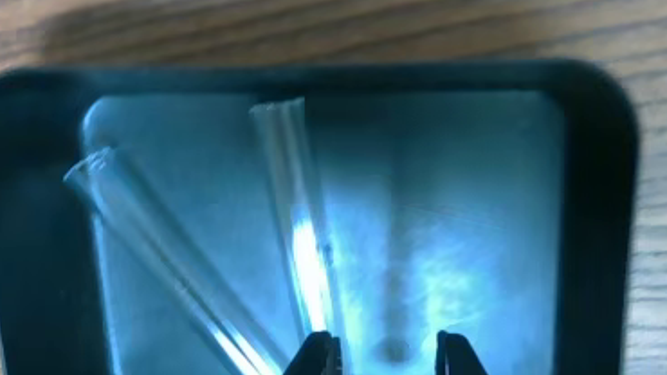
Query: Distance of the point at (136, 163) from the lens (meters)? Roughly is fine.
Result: 0.21m
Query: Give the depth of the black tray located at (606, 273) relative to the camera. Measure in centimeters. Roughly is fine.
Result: 17cm
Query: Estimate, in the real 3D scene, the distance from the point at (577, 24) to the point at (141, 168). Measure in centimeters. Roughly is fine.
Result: 15cm
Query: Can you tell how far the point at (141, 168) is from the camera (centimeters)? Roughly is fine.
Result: 21cm
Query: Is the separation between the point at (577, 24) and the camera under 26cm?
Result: yes
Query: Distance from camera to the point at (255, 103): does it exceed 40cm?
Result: no
